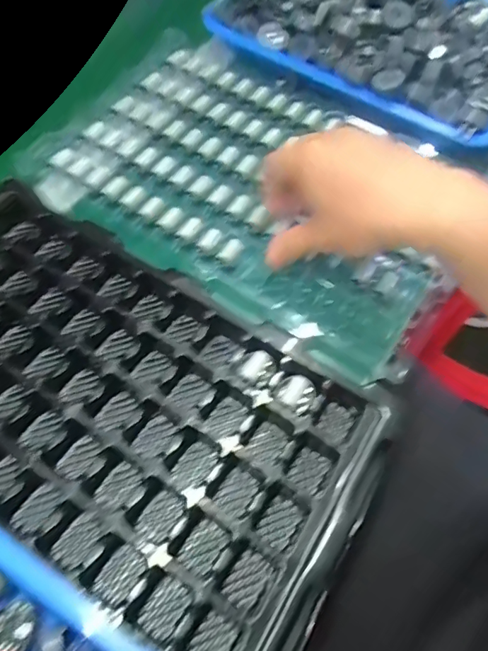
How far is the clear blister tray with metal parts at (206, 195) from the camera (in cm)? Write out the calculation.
Edges: (18, 157), (386, 367)
Real span ≈ 37.0 cm
Span in the image = √((386 - 18)² + (367 - 157)²) = 424 px
Focal length ≈ 490 px
Distance from the camera = focal length · real span / span in the image = 490 · 37.0 / 424 = 42.8 cm
